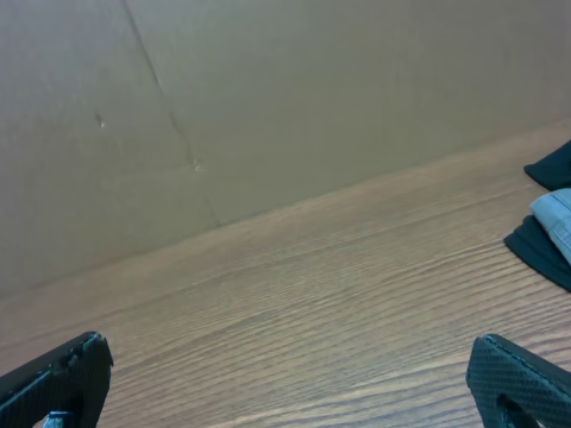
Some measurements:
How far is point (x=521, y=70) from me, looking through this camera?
approximately 57.7cm
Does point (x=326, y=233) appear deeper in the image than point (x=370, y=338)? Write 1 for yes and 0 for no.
1
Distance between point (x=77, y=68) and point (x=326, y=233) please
approximately 41.0cm
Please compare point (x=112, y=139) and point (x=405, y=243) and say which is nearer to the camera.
point (x=405, y=243)
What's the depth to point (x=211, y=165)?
approximately 60.4cm
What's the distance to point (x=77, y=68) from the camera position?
approximately 53.0cm
